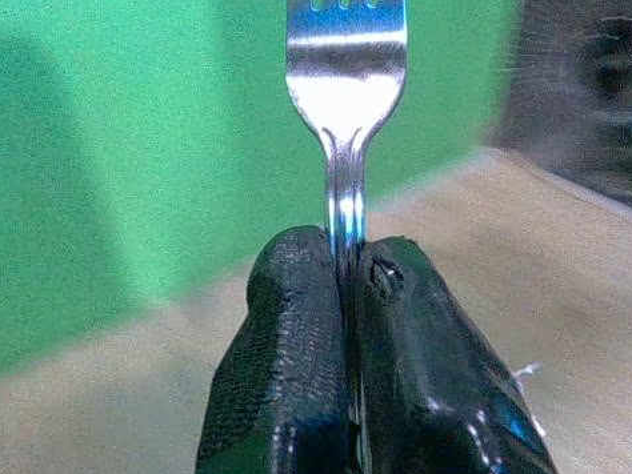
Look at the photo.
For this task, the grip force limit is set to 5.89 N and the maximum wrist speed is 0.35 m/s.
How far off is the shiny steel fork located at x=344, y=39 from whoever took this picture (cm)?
11.1 centimetres
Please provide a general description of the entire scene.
A gripper with two black fingers holds a shiny metal fork by its handle above a beige surface. A bright green surface fills much of the background on the left, and a dark, blurry area appears in the upper right corner.
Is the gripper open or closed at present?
Closed on an object
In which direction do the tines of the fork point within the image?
Towards the top
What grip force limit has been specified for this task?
The specified grip force limit is 5.89 N.
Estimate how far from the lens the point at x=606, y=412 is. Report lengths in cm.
29.4 centimetres
